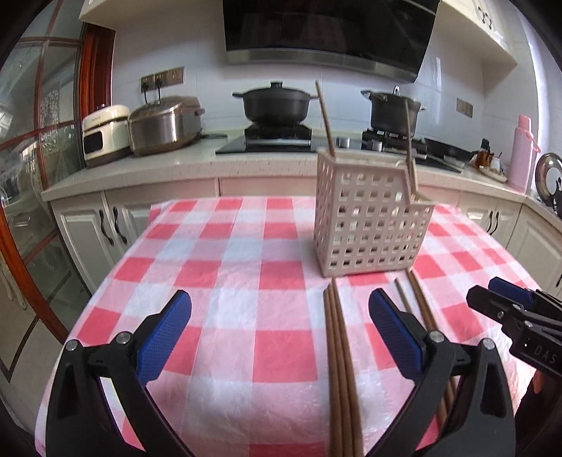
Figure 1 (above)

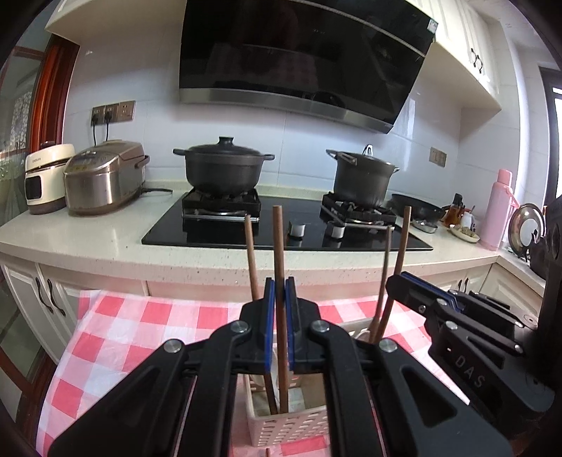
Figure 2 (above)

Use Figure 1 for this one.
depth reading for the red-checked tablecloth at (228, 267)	290 mm
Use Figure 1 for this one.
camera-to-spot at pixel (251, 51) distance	681 mm
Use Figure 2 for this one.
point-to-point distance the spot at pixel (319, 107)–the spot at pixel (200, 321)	817 mm
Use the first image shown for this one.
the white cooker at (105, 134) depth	581 mm
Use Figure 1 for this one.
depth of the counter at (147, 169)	451 mm
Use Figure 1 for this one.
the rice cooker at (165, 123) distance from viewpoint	593 mm
